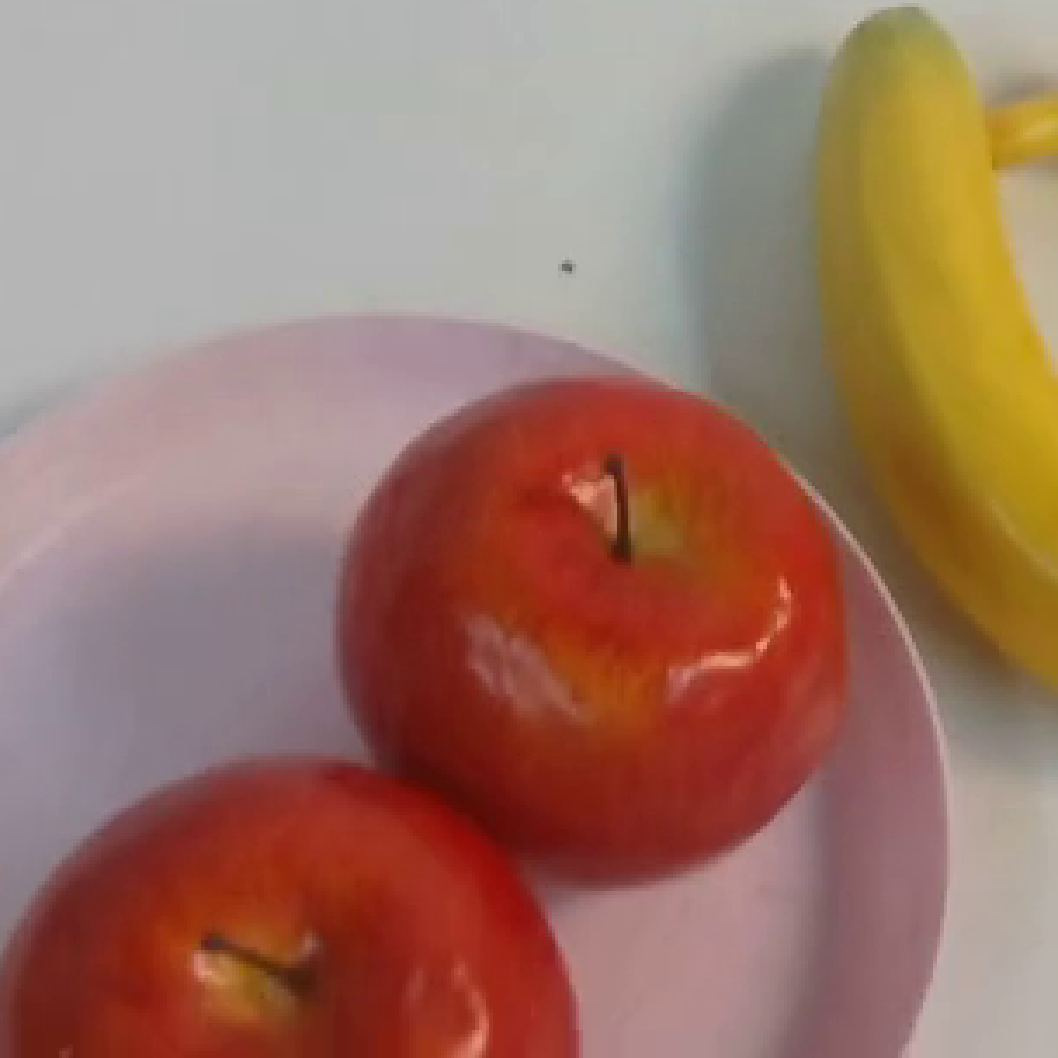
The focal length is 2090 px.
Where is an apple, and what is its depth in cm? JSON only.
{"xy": [279, 903], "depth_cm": 27.1}
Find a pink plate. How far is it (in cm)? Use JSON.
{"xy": [102, 622], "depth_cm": 37.0}
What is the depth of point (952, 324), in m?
0.379
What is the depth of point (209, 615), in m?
0.373
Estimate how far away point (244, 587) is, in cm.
37.7
